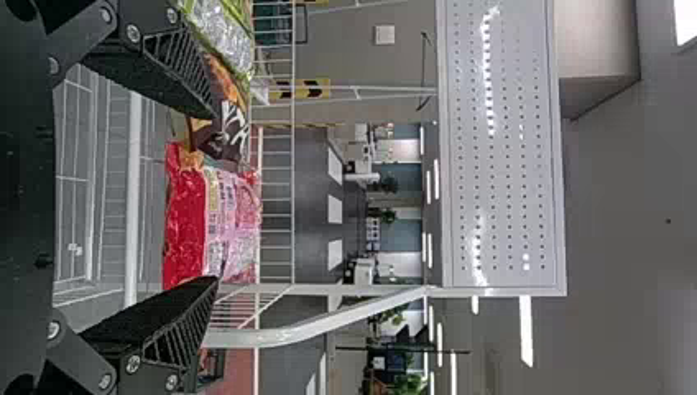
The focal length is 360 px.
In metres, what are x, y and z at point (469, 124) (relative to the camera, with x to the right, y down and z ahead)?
(0.190, -0.118, 0.587)

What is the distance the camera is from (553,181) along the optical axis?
57.6cm

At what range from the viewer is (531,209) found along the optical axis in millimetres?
578

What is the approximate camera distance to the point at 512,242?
22.65 inches

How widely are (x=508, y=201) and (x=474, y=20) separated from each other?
30.1 cm

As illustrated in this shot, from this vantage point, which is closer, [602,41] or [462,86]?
[462,86]

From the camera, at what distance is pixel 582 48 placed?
7.035ft

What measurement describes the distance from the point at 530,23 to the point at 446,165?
26.6 centimetres

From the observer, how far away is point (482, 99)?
0.587 meters

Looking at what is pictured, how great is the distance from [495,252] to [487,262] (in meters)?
0.021

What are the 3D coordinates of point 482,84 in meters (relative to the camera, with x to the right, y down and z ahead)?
(0.211, -0.182, 0.583)

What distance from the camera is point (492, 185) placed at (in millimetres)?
582

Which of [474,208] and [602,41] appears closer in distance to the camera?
[474,208]

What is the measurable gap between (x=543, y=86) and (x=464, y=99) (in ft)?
0.427

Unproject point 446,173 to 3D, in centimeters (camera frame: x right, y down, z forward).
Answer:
(15.1, -3.6, 58.2)

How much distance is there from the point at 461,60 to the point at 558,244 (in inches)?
13.29

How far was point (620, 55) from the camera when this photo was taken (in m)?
2.124

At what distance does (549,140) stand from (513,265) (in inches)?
8.36

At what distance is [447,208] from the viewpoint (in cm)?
58.3

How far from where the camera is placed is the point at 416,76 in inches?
90.69
